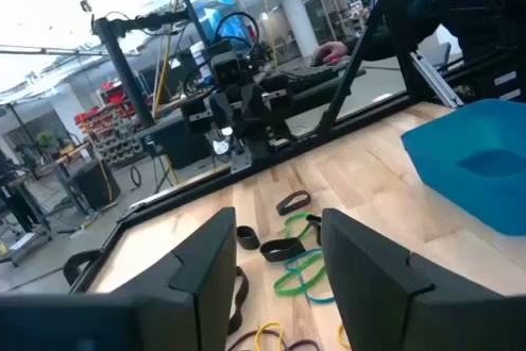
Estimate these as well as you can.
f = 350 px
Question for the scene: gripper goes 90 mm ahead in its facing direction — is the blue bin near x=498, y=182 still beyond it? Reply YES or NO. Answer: YES
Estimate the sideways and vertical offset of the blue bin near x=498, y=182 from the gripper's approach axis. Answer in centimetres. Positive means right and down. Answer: (+21.5, +6.6)
